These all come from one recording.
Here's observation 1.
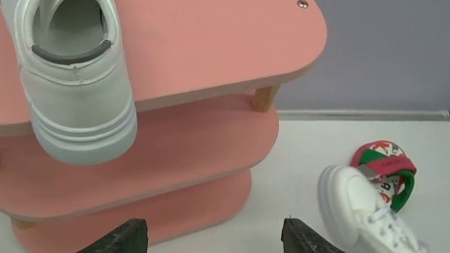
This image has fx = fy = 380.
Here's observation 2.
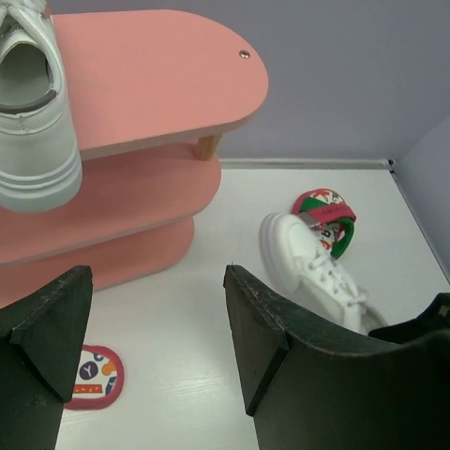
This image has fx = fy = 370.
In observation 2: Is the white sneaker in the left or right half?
Left
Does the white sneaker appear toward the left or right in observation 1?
Left
